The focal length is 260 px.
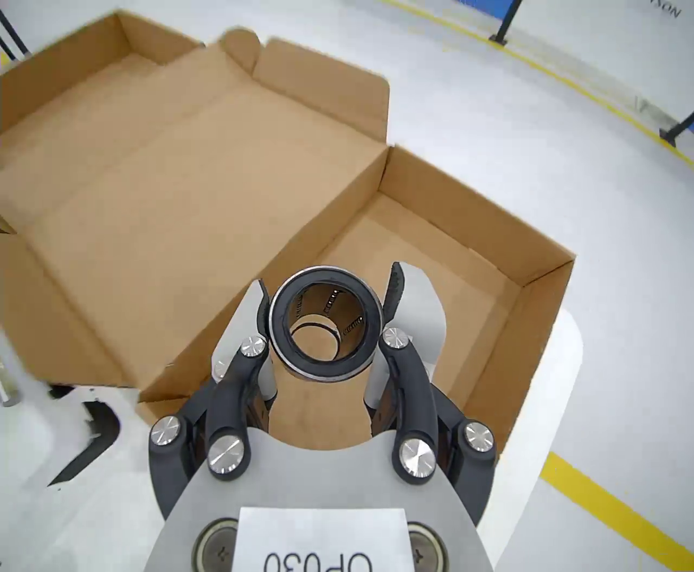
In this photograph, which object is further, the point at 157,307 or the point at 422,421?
the point at 157,307

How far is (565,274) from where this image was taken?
0.772ft

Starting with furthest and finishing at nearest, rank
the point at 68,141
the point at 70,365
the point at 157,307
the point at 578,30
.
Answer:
the point at 578,30 > the point at 68,141 > the point at 157,307 > the point at 70,365

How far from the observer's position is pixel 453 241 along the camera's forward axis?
306mm

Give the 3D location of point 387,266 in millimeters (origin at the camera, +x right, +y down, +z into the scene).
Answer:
(62, -13, 288)

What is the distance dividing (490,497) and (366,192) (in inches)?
12.45

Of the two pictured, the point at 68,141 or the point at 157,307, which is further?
the point at 68,141

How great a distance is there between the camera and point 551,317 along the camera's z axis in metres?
0.22

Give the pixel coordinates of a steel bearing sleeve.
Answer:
(325,330)

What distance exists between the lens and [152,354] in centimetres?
18.2

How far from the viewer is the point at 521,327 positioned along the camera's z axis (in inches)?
9.74

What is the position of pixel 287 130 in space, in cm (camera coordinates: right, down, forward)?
(-4.7, -16.2, 28.2)

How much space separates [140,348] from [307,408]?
13.8cm

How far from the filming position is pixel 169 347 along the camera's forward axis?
0.18m

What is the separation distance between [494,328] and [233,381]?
0.925ft

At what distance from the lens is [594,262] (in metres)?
0.89

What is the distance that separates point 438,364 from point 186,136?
1.163 feet

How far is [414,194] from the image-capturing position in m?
0.30
